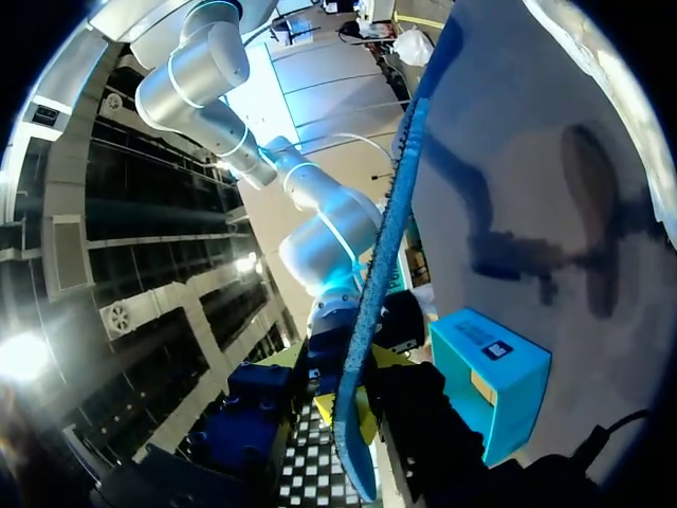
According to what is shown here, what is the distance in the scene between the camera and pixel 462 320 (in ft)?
1.73

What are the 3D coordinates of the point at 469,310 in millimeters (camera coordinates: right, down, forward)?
(388, 151, 562)

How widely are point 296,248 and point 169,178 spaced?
19.775 feet

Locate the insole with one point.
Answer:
(397, 211)

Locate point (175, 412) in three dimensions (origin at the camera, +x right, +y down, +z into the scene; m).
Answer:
(-3.137, 2.969, 2.691)

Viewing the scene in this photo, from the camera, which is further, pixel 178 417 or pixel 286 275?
pixel 178 417

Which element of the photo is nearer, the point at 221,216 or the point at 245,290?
the point at 221,216

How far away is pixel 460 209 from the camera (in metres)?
0.50

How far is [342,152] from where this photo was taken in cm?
189.2

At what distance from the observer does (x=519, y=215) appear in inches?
11.38

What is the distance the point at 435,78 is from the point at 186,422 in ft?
18.07

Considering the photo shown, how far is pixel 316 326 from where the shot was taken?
0.24 metres

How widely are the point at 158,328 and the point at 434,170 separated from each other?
199.27 inches

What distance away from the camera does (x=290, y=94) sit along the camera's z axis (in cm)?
178.9

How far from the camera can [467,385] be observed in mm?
591

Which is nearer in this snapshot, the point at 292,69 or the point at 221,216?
the point at 292,69

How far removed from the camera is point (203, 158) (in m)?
5.17

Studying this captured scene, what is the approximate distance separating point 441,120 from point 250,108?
1.59 meters
